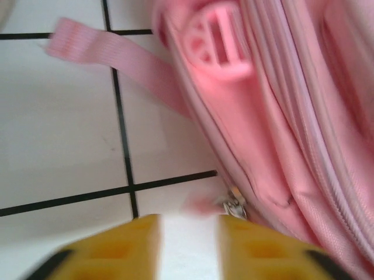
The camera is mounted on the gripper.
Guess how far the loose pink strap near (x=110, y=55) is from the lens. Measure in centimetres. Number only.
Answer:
14.4
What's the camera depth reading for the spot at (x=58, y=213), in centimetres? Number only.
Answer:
12.5
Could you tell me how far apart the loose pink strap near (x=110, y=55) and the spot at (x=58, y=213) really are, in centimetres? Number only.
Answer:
9.8
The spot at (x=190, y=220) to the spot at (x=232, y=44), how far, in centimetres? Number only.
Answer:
10.0
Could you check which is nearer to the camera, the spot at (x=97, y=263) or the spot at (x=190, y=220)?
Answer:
spot at (x=97, y=263)
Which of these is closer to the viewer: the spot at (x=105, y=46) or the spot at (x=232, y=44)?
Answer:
spot at (x=232, y=44)
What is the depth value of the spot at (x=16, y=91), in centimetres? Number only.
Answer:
13.0
